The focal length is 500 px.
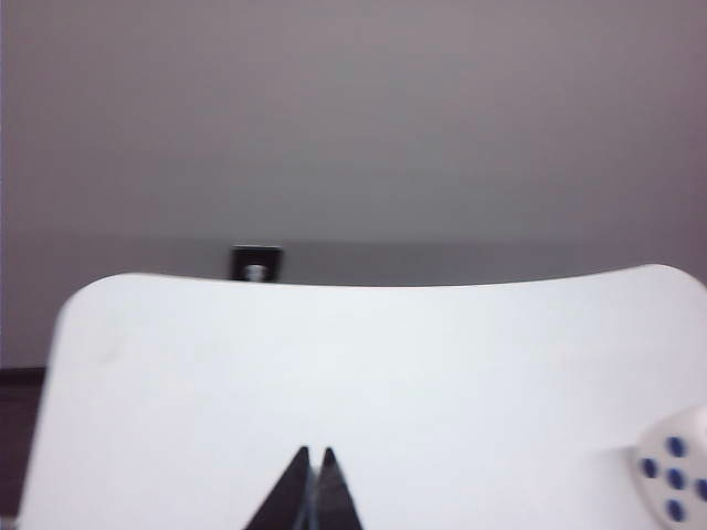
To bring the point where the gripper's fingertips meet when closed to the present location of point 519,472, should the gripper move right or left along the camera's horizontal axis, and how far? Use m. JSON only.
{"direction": "right", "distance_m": 0.133}

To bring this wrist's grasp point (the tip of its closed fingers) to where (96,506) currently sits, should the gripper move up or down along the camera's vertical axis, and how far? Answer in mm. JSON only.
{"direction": "down", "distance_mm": 111}

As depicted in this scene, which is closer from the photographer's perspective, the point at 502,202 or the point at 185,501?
the point at 185,501

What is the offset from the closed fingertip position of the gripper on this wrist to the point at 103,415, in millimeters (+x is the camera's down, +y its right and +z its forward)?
(66, -172, 256)

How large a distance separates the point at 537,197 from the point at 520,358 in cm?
53.5

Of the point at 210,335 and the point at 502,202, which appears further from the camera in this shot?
the point at 502,202

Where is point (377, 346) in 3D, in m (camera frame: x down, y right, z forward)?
(0.073, 0.013, 0.456)

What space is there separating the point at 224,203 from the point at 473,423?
21.66 inches

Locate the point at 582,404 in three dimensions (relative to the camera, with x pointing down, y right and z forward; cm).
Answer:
(12.7, 20.1, 46.2)

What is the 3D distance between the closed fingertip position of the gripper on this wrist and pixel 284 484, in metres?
0.012

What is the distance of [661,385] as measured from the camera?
49.8 cm

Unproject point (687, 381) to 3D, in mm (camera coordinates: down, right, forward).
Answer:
(117, 330, 511)

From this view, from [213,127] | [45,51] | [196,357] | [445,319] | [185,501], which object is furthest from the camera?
[213,127]

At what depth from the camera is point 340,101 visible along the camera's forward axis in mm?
721

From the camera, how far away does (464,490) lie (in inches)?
14.85

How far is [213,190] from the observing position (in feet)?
2.578

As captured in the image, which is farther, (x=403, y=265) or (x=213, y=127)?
(x=403, y=265)

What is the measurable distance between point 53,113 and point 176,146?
0.498 ft

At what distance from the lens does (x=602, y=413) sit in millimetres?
459

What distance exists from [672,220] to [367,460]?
98.7 cm

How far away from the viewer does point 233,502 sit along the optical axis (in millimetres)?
333

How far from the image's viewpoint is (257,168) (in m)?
0.774

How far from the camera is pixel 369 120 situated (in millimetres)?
755

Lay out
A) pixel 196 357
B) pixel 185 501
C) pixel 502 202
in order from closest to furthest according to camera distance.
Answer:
pixel 185 501
pixel 196 357
pixel 502 202

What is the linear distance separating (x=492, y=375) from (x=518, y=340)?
0.060m

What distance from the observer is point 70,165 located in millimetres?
705

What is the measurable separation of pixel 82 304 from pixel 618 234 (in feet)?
3.344
